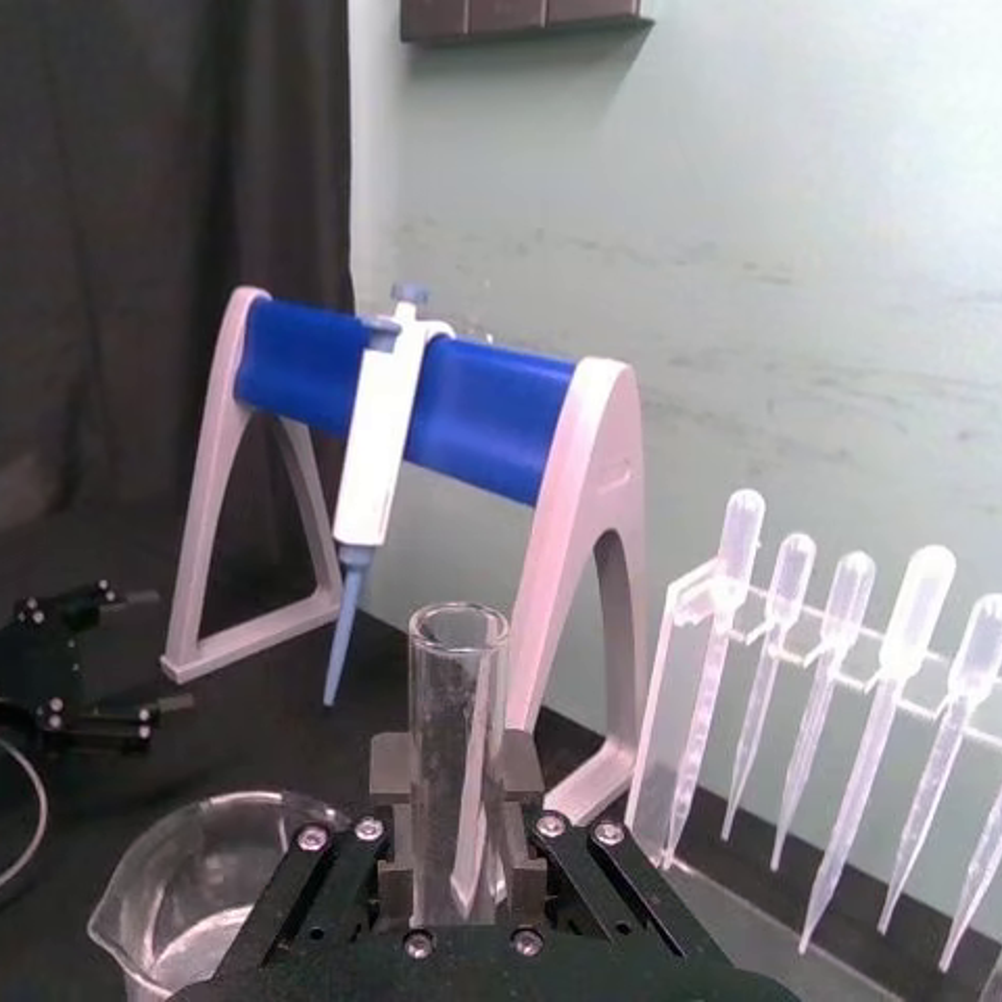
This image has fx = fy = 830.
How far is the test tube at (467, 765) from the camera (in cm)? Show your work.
Actual size: about 1.5 cm
Edge pixels: (412, 765), (499, 765)
Size in the image = 499 - 412 = 87 px
Distance from the camera = focal length * actual size / size in the image = 830 * 1.5 / 87 = 14.3 cm
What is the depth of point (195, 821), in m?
0.324
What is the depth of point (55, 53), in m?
0.732
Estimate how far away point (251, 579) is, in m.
0.764
